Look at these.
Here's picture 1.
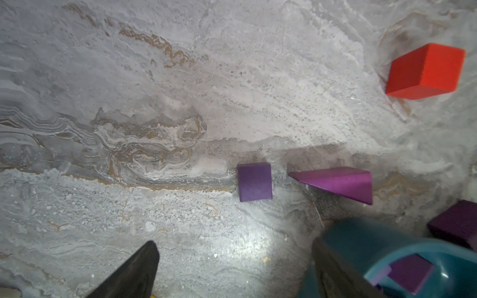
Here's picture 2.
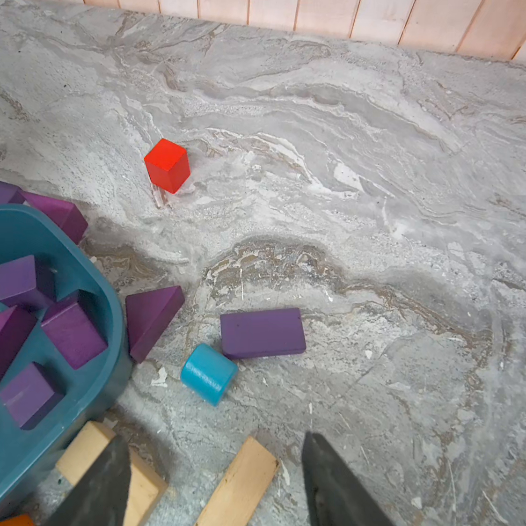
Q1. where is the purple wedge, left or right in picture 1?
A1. Right.

